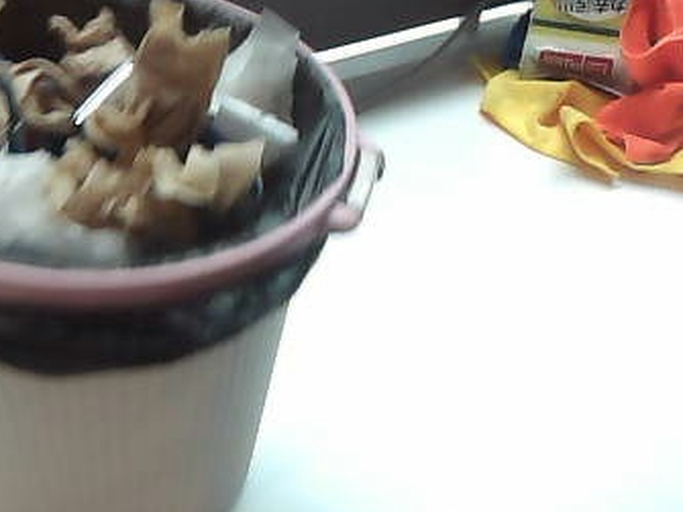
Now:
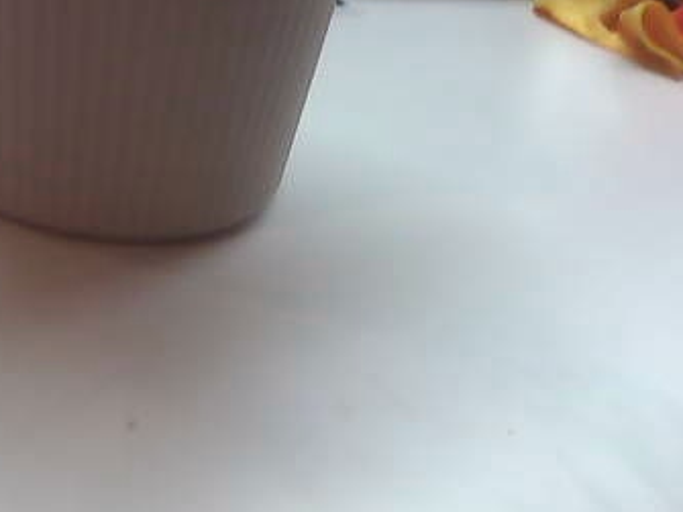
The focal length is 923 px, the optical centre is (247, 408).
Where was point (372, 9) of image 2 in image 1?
hidden
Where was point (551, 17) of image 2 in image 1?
[496, 121]
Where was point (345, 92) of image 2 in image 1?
[305, 301]
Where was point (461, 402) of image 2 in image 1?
out of view
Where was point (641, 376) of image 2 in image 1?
out of view
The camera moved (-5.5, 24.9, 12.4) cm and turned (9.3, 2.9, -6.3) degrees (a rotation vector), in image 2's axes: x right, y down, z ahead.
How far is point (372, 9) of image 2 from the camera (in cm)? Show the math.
Same point in image 1: hidden, so can't triangulate
Depth by eye ≈ 77.0 cm
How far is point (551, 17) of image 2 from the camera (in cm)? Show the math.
Same point in image 1: (496, 121)
Lens distortion: small
With the camera's turn undone = (496, 121) rotated by (-9.3, -2.9, 6.3) degrees = (460, 306)
Disparity in y = 306 − 17 = 289 px
Pixels from centre = 306 − 408 = -102 px
Depth = (focal length × move down − pixels from centre × move ahead) / disparity = (923 × 24.9 − (-102) × 12.4) / 289 = (22982.7 − (-1264.8)) / 289 = 24247.5 / 289 = 83.9 cm
